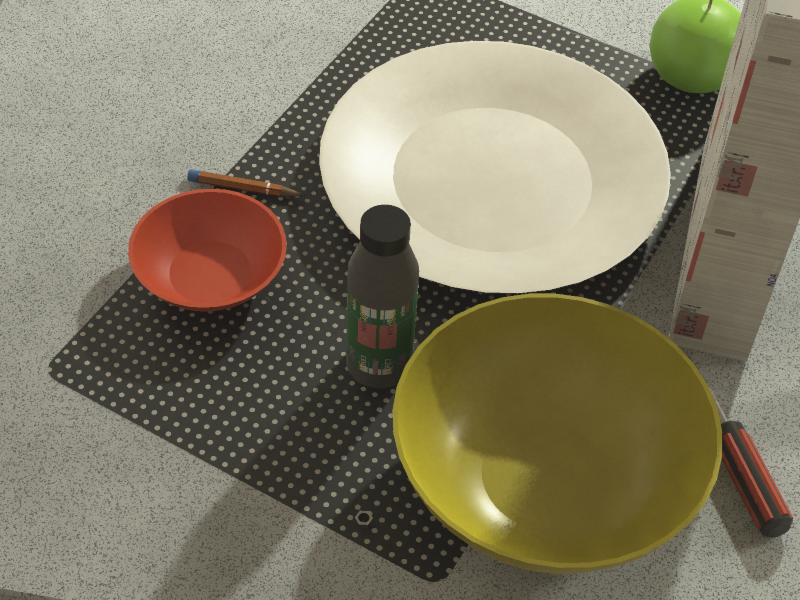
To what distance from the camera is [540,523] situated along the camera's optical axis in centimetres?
89.6

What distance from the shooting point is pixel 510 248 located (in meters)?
1.036

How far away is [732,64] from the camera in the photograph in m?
0.972

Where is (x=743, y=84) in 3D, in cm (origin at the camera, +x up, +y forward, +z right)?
(11.9, 80.9, 19.0)

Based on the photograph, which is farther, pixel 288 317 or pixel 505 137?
pixel 505 137

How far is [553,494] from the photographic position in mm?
909

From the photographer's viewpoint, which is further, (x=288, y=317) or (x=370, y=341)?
(x=288, y=317)

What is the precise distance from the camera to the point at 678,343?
988mm

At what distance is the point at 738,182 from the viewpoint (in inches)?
34.03

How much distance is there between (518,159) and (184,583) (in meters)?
0.414

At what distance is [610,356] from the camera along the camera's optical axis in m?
0.940

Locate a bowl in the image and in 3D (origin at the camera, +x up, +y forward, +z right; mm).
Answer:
[557,432], at (-85, 938, 101)

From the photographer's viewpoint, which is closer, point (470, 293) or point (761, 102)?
point (761, 102)

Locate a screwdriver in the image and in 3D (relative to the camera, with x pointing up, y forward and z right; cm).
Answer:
(752, 478), at (-11.0, 90.2, 21.7)

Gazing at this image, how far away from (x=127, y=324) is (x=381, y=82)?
28.0cm

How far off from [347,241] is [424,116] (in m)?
0.136

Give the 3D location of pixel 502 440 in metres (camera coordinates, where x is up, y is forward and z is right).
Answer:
(-0.090, 0.933, 0.065)

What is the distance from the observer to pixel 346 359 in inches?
38.17

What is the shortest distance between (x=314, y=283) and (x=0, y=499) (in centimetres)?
25.7
